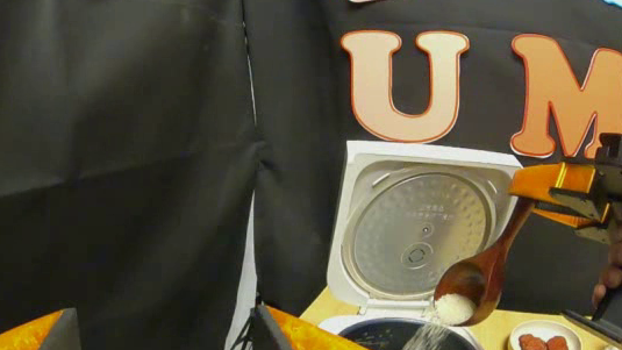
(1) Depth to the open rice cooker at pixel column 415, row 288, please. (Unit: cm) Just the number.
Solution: 50.5
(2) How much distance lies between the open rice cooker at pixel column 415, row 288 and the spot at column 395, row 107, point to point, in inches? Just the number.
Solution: 22.4
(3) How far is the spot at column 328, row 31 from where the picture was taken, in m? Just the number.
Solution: 0.982
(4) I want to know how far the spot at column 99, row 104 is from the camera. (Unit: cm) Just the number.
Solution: 55.1
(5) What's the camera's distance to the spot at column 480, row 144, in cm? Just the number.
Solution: 85.9
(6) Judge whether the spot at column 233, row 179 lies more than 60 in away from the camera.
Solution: No.
